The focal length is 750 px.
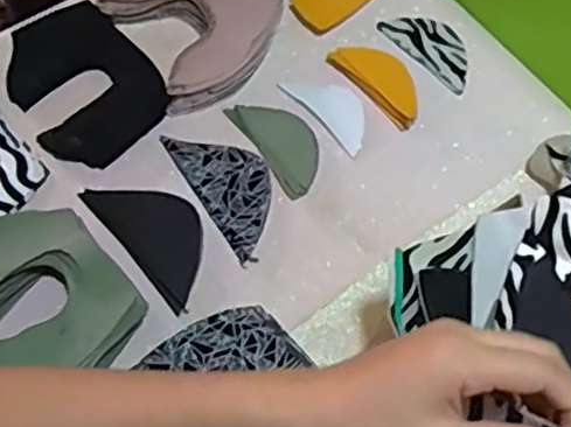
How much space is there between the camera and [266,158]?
71.2 centimetres

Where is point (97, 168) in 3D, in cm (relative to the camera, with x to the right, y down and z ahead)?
(-17.6, -4.2, 70.9)

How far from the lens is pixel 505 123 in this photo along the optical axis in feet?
2.443

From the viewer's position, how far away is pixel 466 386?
12.09 inches

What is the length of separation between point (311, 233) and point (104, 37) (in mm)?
290

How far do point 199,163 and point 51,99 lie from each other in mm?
166

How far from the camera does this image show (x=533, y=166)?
0.712 m

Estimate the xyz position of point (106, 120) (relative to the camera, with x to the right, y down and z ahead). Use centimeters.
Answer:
(-17.0, -8.8, 72.4)

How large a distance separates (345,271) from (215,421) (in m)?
0.354

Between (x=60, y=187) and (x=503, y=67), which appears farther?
(x=503, y=67)

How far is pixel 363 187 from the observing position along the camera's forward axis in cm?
71.4

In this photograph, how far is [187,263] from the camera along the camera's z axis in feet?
2.179

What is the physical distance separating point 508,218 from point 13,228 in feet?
1.330

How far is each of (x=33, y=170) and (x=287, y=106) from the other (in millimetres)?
249

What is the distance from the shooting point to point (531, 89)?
774 mm

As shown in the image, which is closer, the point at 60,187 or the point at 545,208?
the point at 545,208

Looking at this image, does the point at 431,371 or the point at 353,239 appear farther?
the point at 353,239

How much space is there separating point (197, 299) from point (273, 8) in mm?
320

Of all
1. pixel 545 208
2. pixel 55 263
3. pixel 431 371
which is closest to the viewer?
pixel 431 371

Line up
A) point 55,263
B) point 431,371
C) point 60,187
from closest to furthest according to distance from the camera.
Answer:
point 431,371
point 55,263
point 60,187

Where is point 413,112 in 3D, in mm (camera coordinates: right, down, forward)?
(126, -99, 745)

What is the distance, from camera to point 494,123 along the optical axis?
0.746m

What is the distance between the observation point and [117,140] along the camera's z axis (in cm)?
72.0
